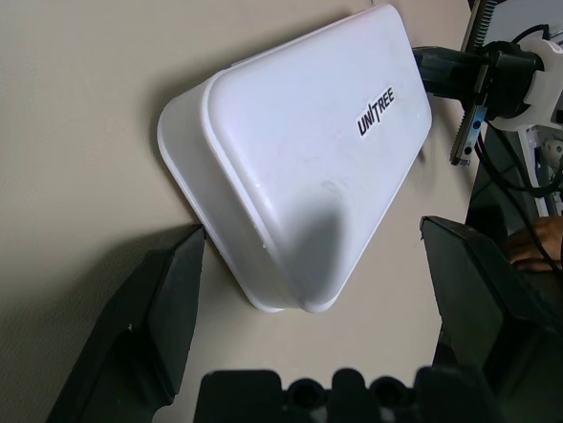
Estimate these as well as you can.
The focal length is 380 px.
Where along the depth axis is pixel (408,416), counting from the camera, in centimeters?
5.8 centimeters
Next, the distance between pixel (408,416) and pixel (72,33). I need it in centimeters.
12.2 centimeters
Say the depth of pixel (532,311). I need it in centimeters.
7.5 centimeters
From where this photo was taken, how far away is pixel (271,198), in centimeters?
11.6 centimeters
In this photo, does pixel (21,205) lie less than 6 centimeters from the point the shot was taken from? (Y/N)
N
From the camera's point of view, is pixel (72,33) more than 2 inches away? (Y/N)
Y
